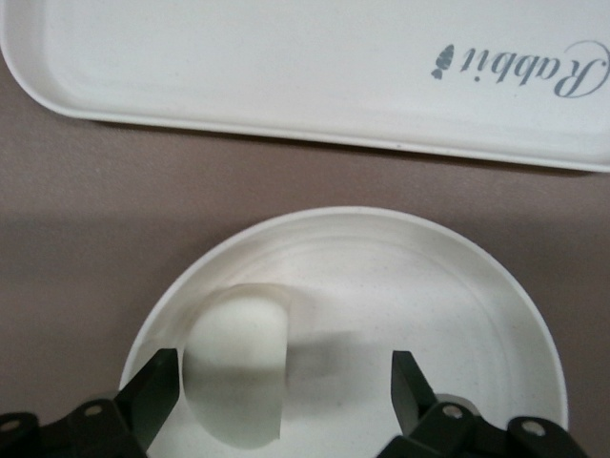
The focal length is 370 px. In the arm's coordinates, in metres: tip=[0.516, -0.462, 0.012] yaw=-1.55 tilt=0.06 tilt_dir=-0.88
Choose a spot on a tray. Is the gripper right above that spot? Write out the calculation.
Tray: at (483, 80)
Spot straight below the gripper: (284, 372)
Error right in the picture ~ 0.095 m
Error up in the picture ~ 0.131 m
Picture right, in the arm's axes = (cos(yaw), sin(yaw)) = (cos(-1.55), sin(-1.55)) = (0.021, -1.000)
Picture up, in the arm's axes = (-sin(yaw), cos(yaw)) = (1.000, 0.021)
Move = error right * picture right + error up * picture up = 0.095 * (0.021, -1.000) + 0.131 * (1.000, 0.021) = (0.133, -0.092) m
New position = tip + move = (0.516, -0.462) + (0.133, -0.092) = (0.649, -0.554) m
Length of the move = sqrt(0.133**2 + (-0.092)**2) = 0.162 m
Lined up (within 0.02 m)? 0.162 >= 0.02, so no
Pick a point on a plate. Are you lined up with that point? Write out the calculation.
Plate: at (379, 281)
Spot straight below the gripper: (284, 372)
Error right in the picture ~ 0.046 m
Error up in the picture ~ 0.038 m
Picture right, in the arm's axes = (cos(yaw), sin(yaw)) = (cos(-1.55), sin(-1.55)) = (0.021, -1.000)
Picture up, in the arm's axes = (-sin(yaw), cos(yaw)) = (1.000, 0.021)
Move = error right * picture right + error up * picture up = 0.046 * (0.021, -1.000) + 0.038 * (1.000, 0.021) = (0.039, -0.045) m
New position = tip + move = (0.516, -0.462) + (0.039, -0.045) = (0.555, -0.507) m
Length of the move = sqrt(0.039**2 + (-0.045)**2) = 0.060 m
Lined up (within 0.02 m)? 0.060 >= 0.02, so no
